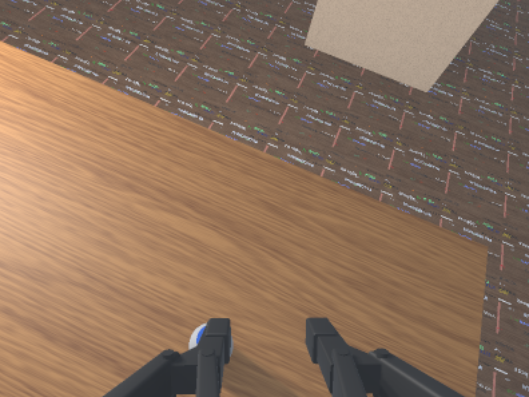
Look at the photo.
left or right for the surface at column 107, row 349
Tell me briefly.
Left!
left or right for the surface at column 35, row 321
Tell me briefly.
Left!
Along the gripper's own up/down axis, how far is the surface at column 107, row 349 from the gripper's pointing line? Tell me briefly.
Around 15.3 centimetres down, I think.
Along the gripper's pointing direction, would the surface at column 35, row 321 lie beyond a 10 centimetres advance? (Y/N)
Y
